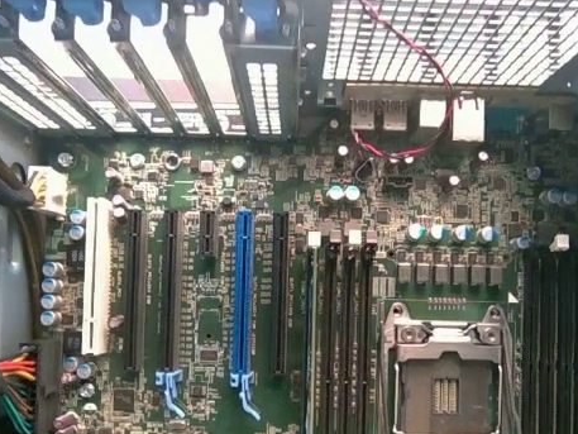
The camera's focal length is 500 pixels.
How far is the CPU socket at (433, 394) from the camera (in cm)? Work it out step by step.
Real span ≈ 7.2 cm
Opposite edges: (380, 394), (504, 394)
Span in pixels = 504 - 380 = 124 px
Distance from the camera = focal length * real span / span in pixels = 500 * 7.2 / 124 = 29.0 cm
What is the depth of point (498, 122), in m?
0.283
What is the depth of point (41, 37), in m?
0.183
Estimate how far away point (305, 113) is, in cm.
28.3
